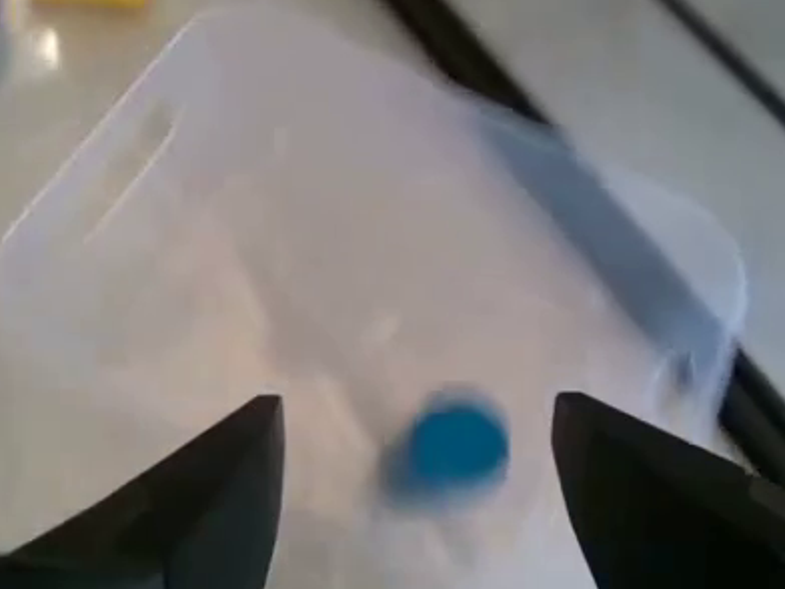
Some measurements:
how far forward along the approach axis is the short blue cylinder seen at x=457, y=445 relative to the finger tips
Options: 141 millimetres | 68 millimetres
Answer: 68 millimetres
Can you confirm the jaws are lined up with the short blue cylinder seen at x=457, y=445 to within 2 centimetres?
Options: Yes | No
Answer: No
